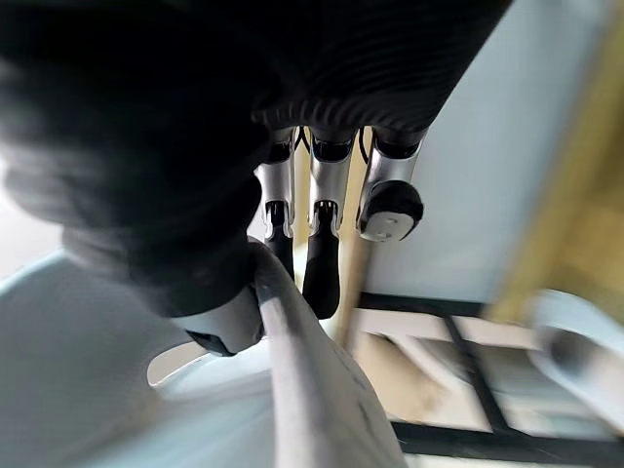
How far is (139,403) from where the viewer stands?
125 millimetres

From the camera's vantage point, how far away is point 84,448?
11.3 cm

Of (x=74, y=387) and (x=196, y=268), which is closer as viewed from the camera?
(x=196, y=268)

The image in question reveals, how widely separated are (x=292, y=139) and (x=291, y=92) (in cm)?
5.0

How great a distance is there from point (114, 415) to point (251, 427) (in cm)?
5.6

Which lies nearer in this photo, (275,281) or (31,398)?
(275,281)

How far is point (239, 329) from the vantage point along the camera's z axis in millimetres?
86

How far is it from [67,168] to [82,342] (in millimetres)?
103

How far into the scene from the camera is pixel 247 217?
6.5 centimetres

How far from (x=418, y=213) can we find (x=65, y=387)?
0.504ft

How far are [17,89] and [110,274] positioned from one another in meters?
0.032

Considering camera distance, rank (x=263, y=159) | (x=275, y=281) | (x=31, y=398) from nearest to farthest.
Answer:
1. (x=263, y=159)
2. (x=275, y=281)
3. (x=31, y=398)

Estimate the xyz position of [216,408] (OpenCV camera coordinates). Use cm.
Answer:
(-3.5, 6.7, 12.0)

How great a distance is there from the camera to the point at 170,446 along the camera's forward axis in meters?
0.124

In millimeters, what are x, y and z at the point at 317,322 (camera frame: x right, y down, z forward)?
(4, 21, 80)

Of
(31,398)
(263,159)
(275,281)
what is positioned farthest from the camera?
(31,398)

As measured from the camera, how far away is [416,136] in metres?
0.095

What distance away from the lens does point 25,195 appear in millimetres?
45

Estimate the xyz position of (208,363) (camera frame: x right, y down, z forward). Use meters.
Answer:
(-0.042, 0.052, 0.130)

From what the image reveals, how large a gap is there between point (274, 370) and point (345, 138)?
3.03 inches

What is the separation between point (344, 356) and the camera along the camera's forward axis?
0.270ft

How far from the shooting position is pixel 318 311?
13.1 cm

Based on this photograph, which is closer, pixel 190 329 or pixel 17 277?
pixel 190 329
